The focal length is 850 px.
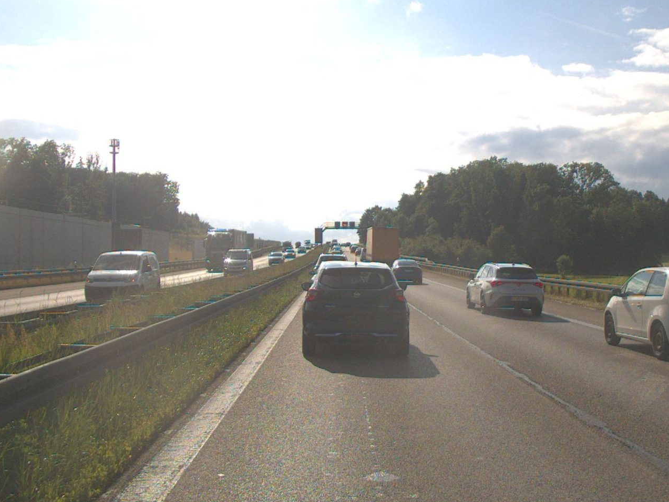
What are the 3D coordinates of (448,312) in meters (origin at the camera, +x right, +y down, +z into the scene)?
(3.34, 1.73, 24.86)

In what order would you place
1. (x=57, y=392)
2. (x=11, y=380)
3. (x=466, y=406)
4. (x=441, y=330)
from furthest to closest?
(x=441, y=330) → (x=466, y=406) → (x=57, y=392) → (x=11, y=380)

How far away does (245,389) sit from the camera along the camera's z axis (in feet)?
33.1

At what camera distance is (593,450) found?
22.7 feet

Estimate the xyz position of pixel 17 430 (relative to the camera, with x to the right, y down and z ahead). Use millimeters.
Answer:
(-2204, 1192, 5981)

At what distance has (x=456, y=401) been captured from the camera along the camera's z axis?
366 inches

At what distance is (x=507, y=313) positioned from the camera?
2472 cm

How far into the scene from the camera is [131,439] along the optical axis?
668cm

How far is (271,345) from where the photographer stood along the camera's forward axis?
1532 cm

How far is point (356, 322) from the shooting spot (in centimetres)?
1310

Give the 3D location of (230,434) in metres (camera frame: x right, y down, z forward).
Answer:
(-0.92, 1.55, 7.53)

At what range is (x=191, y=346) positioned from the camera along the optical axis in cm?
1103

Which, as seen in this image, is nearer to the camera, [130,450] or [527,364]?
[130,450]

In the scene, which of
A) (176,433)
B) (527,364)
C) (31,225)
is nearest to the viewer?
(176,433)

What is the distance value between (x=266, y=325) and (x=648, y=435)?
1212 centimetres

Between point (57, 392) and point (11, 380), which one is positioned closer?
point (11, 380)

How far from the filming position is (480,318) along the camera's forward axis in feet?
74.2

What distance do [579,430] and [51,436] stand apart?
4.56m

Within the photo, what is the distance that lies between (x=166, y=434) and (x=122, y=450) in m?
1.18

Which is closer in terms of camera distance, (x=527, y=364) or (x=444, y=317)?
(x=527, y=364)

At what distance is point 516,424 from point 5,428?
4578 mm

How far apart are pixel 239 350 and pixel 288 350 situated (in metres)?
1.07

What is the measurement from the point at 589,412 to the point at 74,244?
7710 cm
